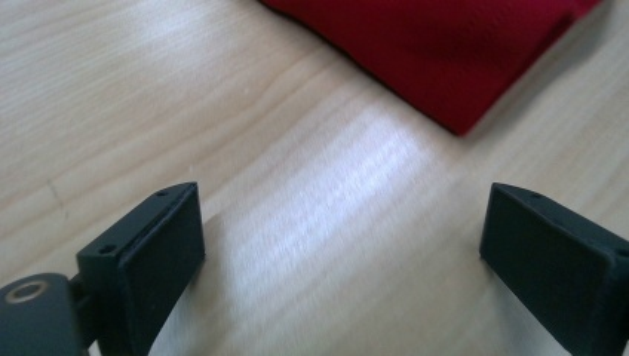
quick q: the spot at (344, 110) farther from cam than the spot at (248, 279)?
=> Yes.
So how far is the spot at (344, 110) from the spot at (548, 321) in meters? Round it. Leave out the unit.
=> 0.09
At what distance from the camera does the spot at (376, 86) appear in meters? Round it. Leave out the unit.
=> 0.13
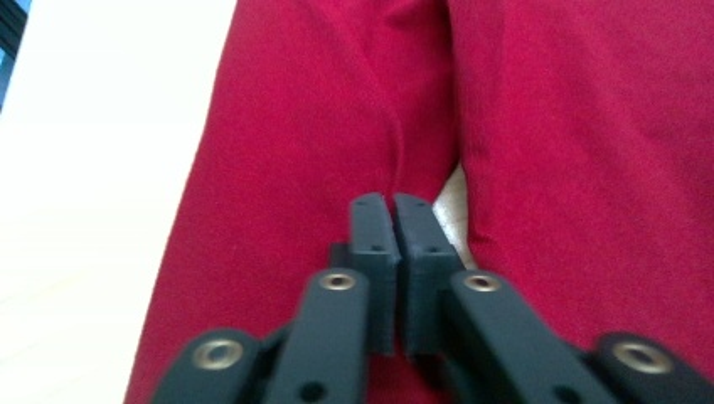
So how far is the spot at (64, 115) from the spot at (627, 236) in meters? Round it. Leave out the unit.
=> 0.22
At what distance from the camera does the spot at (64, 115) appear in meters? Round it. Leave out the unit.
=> 0.16
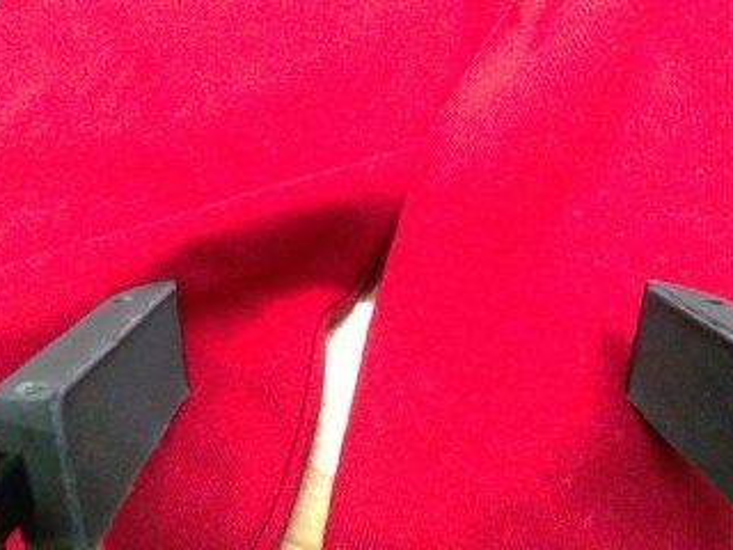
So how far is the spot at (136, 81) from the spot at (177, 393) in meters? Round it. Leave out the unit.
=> 0.10
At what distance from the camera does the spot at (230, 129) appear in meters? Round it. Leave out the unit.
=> 0.13
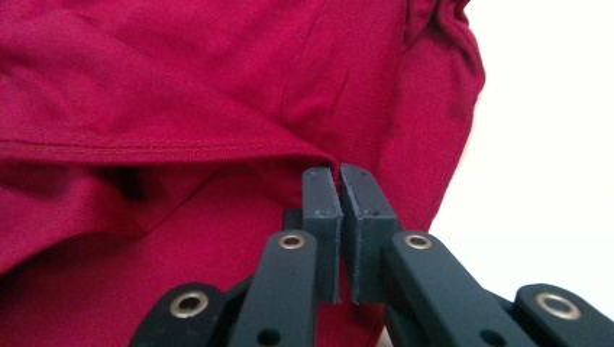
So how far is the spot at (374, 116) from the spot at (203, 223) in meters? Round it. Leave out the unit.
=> 0.08
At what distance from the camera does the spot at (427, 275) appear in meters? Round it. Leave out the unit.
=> 0.06
